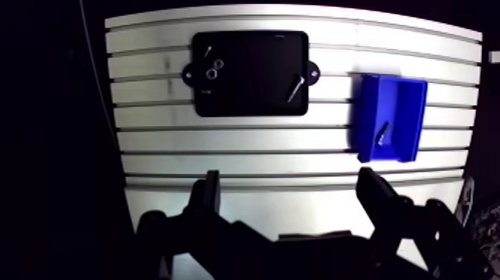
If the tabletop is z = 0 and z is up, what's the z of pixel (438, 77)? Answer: 0.0 cm
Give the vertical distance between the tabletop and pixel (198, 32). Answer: 1.8 cm
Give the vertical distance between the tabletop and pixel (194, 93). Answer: 1.7 cm
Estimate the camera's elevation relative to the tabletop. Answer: 50.9 cm
